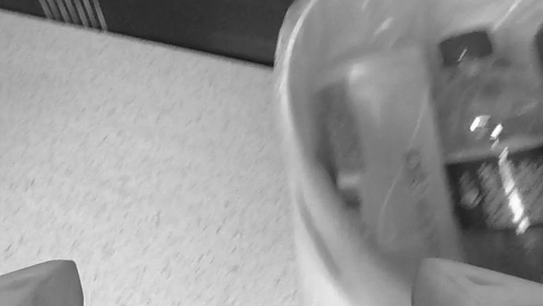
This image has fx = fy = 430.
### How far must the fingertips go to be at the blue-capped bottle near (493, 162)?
around 7.8 inches

